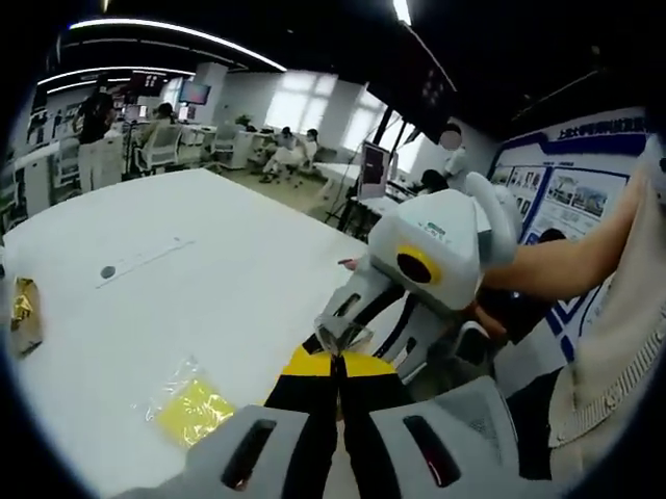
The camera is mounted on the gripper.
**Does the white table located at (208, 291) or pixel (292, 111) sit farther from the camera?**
pixel (292, 111)

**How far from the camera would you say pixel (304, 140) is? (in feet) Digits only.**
12.1

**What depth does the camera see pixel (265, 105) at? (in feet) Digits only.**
14.7

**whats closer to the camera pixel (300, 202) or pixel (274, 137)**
pixel (300, 202)

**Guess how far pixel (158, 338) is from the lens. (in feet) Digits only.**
0.8

